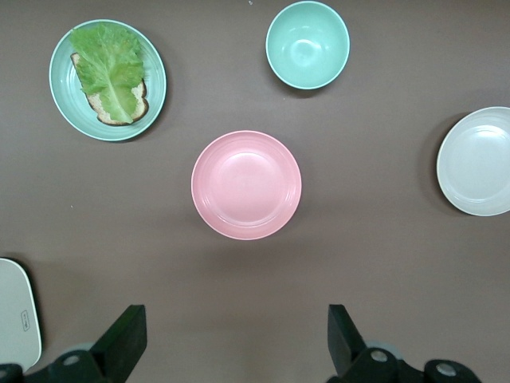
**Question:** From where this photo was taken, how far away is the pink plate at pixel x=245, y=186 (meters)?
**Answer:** 0.576 meters

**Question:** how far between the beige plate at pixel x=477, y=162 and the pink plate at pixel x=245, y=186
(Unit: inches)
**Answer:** 17.1 inches

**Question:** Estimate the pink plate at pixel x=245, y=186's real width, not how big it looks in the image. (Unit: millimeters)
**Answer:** 198 millimeters

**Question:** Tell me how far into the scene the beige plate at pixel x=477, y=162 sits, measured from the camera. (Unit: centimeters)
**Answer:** 56.9 centimeters

